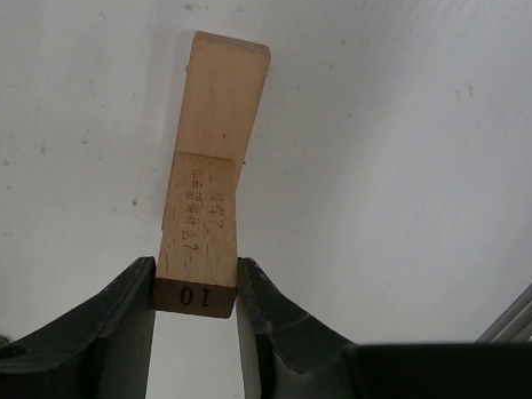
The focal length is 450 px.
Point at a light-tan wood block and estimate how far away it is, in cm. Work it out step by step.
Position in the image: (200, 218)
Opposite edges: (164, 230), (236, 240)
Size in the image = sqrt((236 - 164)^2 + (240 - 230)^2) = 73 px
Real size: about 2.3 cm
Distance = focal length * real size / size in the image = 450 * 2.3 / 73 = 14.2 cm
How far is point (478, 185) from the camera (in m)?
0.208
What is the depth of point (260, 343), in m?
0.078
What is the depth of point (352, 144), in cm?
19.8
